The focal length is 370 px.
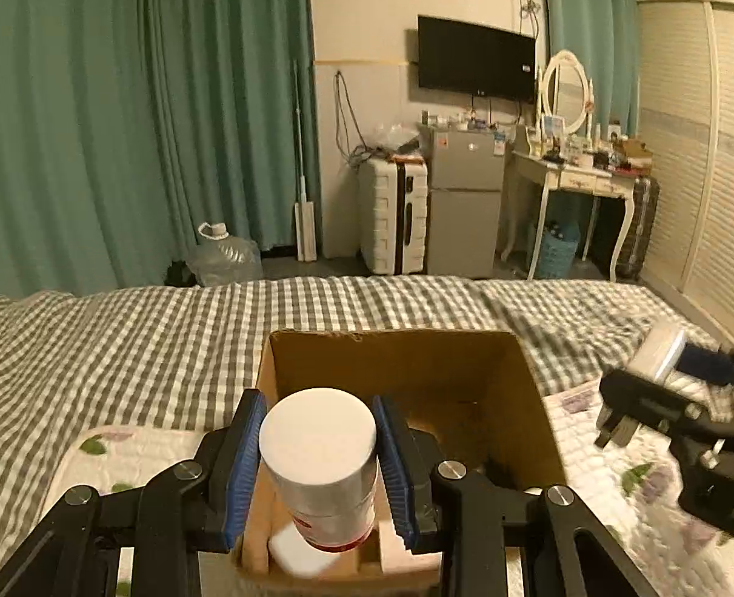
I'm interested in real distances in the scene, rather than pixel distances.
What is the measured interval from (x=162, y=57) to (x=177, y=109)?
0.34m

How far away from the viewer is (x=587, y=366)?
401mm

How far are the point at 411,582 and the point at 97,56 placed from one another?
186.6cm

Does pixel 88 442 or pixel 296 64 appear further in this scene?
pixel 296 64

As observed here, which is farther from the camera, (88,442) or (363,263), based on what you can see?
(363,263)

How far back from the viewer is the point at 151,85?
1.56 metres

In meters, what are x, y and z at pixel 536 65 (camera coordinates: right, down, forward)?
(1.062, -1.372, 1.754)

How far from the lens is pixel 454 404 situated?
14.49 inches

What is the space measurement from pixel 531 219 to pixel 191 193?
2.02 metres

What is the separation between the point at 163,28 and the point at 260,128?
2.847ft

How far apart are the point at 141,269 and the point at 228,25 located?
1.43 m

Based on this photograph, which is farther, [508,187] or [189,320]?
[508,187]

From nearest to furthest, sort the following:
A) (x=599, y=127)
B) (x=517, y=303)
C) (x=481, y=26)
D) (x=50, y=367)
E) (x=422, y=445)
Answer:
(x=422, y=445) → (x=50, y=367) → (x=517, y=303) → (x=481, y=26) → (x=599, y=127)

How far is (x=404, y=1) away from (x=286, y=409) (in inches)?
87.75

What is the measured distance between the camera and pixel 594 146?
6.158 feet

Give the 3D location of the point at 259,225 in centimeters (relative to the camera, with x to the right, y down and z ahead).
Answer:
(-64.0, -44.2, 214.8)

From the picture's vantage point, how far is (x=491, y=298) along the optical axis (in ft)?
1.68

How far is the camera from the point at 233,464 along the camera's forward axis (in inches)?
2.91

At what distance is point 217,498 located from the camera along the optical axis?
0.211ft

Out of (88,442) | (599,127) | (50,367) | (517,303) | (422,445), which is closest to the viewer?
(422,445)

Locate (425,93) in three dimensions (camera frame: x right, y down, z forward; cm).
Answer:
(35.7, -112.7, 183.9)

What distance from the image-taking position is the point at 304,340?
293 mm

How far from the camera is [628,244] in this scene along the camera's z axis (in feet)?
6.49
